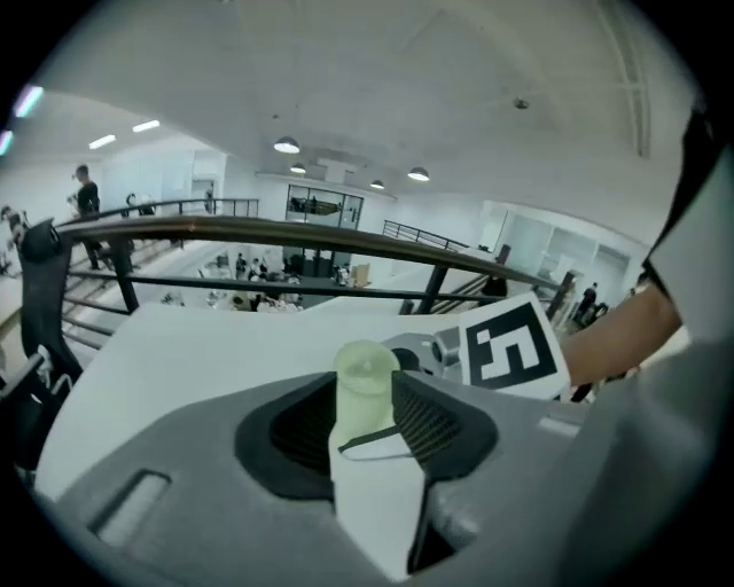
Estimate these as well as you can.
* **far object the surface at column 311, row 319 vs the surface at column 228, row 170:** surface at column 228, row 170
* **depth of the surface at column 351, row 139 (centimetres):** 395
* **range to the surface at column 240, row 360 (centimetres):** 31
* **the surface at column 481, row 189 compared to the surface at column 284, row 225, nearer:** surface at column 284, row 225
